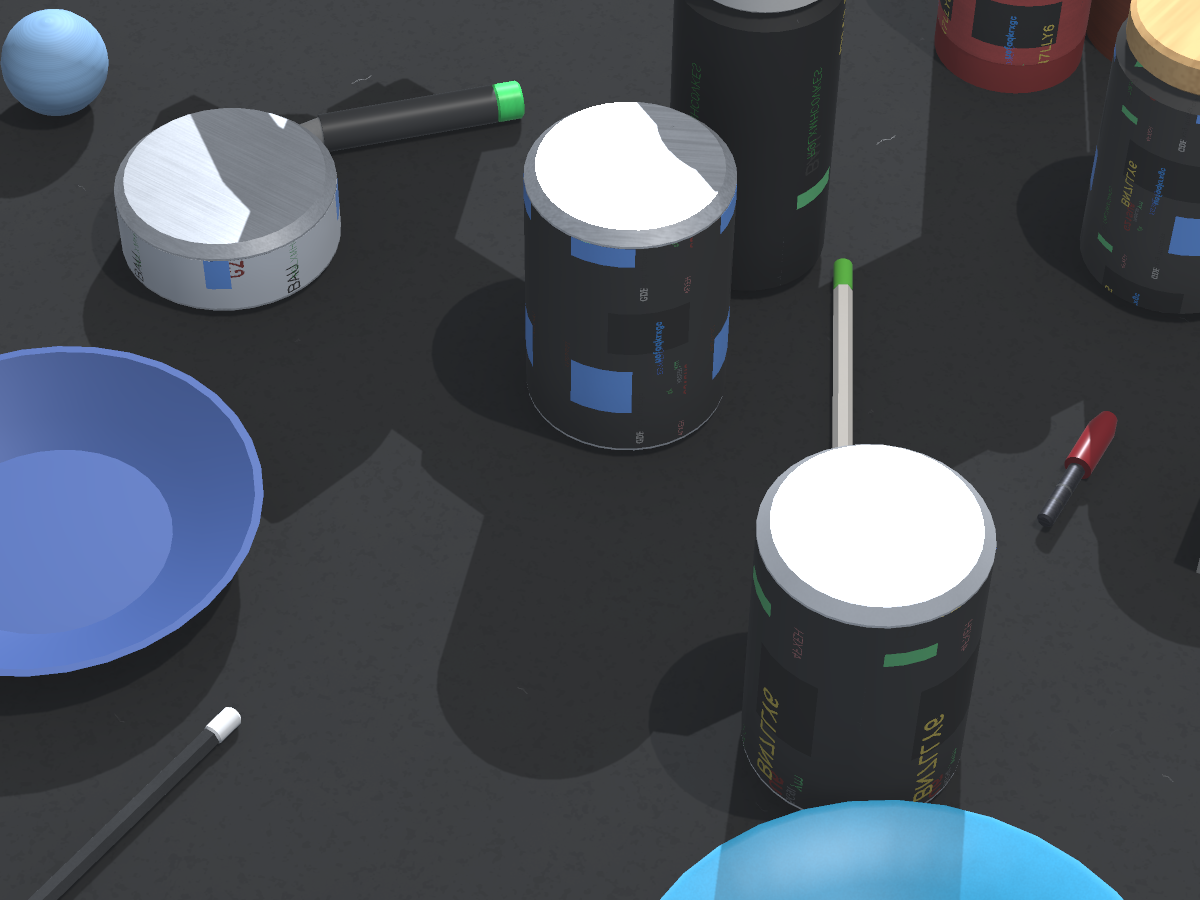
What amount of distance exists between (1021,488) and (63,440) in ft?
1.14

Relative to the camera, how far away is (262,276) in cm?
108.3

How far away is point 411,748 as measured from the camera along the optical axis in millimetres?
960

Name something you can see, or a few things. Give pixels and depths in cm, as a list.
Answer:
- can (628, 273): 97.9 cm
- ball (54, 62): 114.1 cm

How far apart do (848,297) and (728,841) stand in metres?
0.27

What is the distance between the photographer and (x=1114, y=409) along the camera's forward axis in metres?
1.07

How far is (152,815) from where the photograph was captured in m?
0.94

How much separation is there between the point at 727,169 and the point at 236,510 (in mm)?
208

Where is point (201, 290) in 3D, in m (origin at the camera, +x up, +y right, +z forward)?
(0.060, -0.150, 1.085)

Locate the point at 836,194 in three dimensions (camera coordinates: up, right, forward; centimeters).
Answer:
(10.2, 9.4, 114.5)

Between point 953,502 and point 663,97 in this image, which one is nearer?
point 953,502

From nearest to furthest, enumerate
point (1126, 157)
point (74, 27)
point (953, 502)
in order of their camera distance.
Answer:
point (953, 502) → point (1126, 157) → point (74, 27)

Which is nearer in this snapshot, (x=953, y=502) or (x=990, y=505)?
(x=953, y=502)

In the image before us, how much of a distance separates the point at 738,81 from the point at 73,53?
0.29m

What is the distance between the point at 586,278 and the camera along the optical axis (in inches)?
38.80

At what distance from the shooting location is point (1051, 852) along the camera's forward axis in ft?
2.98

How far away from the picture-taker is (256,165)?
1.10 m

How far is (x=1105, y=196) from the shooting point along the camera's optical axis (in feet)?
3.54
